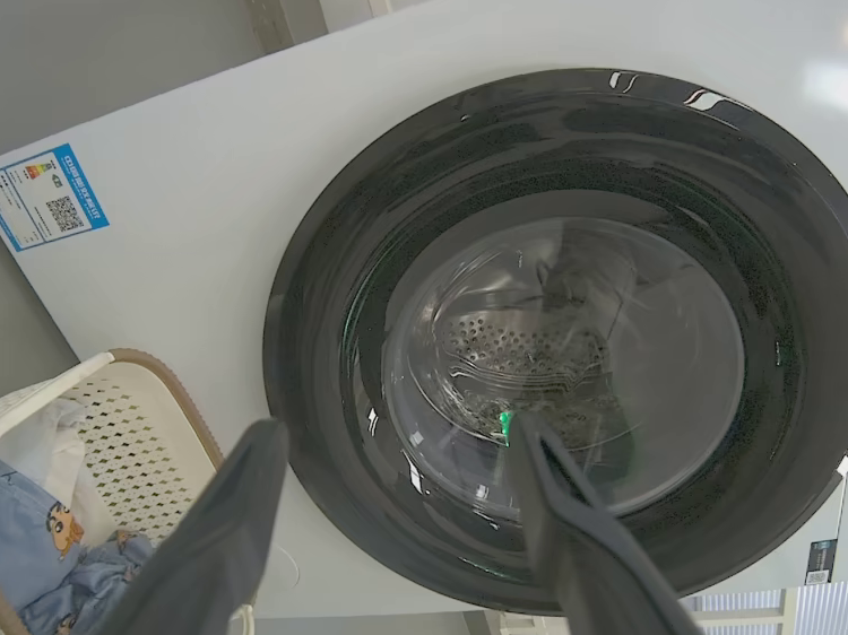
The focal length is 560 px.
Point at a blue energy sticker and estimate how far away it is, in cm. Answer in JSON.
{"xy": [44, 206], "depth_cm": 44.0}
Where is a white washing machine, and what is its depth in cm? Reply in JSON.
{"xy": [552, 200], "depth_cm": 38.4}
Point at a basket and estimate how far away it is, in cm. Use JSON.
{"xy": [155, 458], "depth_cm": 51.1}
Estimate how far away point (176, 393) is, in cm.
48.6
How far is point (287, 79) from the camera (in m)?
0.364
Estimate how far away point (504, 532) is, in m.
0.515
